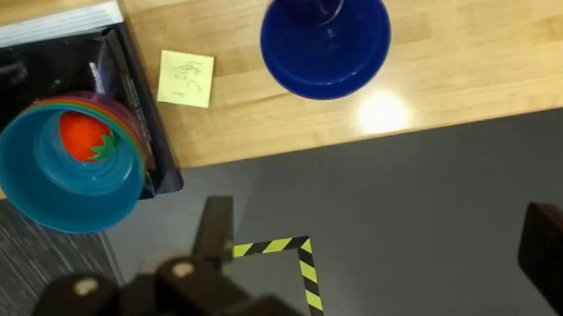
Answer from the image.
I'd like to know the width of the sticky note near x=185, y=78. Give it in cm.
5.2
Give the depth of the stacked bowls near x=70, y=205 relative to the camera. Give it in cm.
48.0
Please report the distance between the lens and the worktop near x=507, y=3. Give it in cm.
49.6
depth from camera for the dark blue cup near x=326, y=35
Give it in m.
0.474
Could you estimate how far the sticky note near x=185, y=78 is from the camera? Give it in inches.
20.4
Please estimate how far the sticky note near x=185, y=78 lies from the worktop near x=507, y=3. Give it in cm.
31.4
